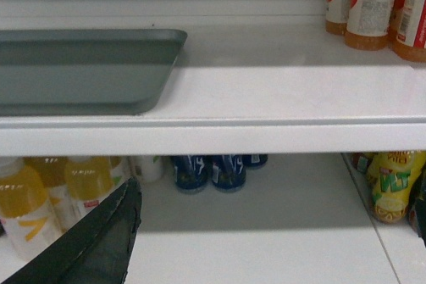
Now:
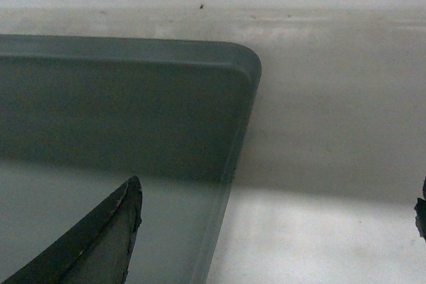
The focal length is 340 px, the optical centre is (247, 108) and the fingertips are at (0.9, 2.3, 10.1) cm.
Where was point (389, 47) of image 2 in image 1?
[246, 34]
